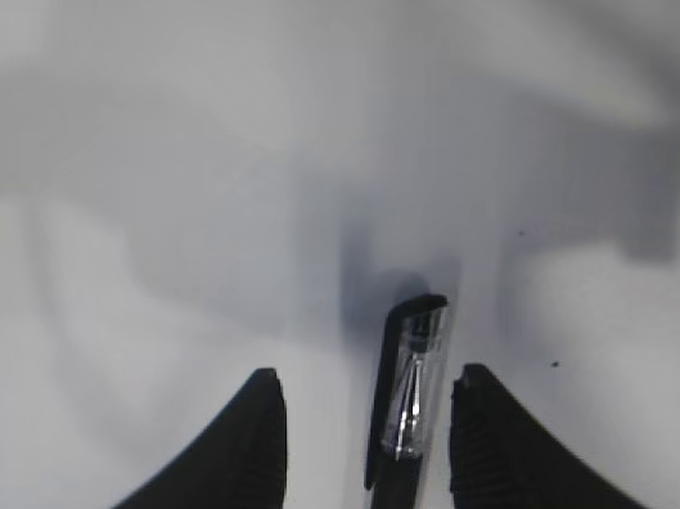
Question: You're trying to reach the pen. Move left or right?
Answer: right

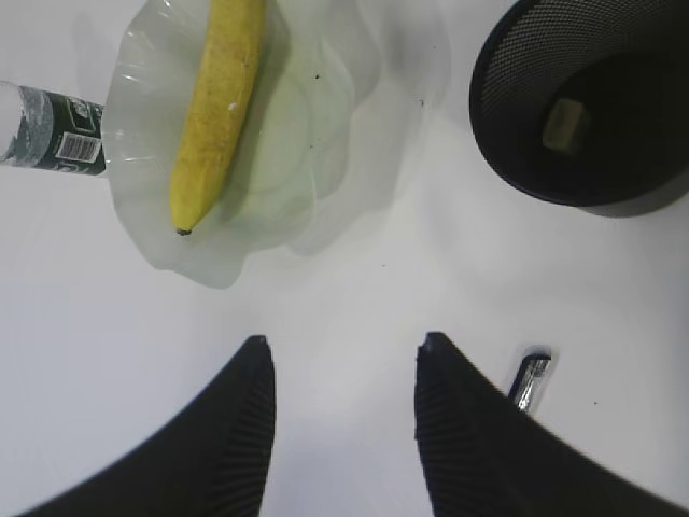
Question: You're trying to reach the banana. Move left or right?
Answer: left

